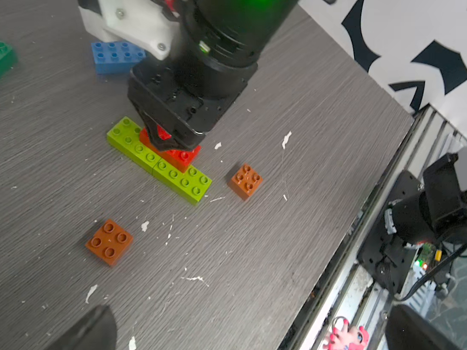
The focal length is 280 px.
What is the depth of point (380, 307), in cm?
37.6
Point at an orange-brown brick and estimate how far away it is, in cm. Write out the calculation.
Pixel: (112, 239)
Opposite edges: (96, 231), (123, 252)
Span in the image = √((123 − 96)² + (252 − 231)²) = 34 px
Real span ≈ 3.3 cm
Distance from the camera = focal length × real span / span in the image = 280 × 3.3 / 34 = 27.2 cm
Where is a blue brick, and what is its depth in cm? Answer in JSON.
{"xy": [117, 56], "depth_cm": 37.0}
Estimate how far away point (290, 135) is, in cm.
45.2
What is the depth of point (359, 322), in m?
0.360
